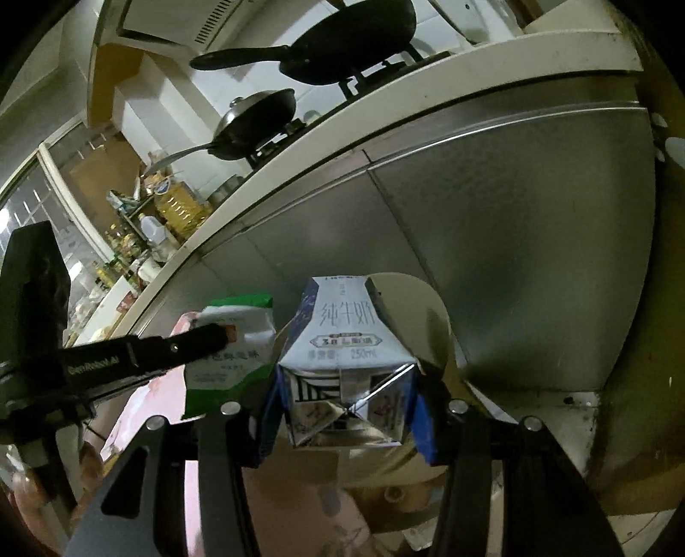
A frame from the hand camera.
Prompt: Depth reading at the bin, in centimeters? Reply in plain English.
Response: 19.2 centimetres, roughly.

